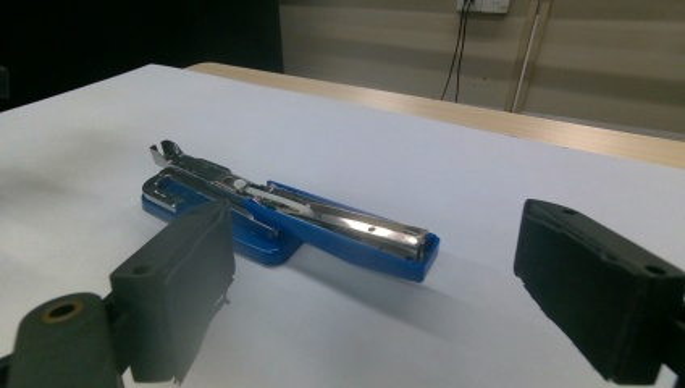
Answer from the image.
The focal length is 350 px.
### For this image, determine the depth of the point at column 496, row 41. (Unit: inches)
About 49.4 in

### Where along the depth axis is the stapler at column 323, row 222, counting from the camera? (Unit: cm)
About 18.6 cm

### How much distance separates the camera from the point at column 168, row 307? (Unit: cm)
About 6.5 cm

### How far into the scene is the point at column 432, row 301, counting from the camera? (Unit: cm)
About 18.2 cm

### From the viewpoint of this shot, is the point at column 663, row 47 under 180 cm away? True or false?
True

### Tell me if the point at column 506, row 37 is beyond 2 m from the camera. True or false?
False

